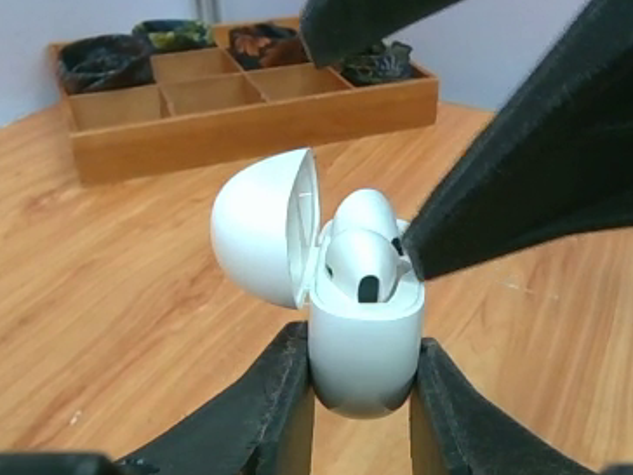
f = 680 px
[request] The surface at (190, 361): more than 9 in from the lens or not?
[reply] yes
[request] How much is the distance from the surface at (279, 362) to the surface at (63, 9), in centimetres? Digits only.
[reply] 75.4
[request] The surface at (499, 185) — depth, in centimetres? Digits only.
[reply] 10.1
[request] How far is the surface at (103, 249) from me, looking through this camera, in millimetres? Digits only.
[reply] 515
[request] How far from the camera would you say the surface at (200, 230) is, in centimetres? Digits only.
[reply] 53.4
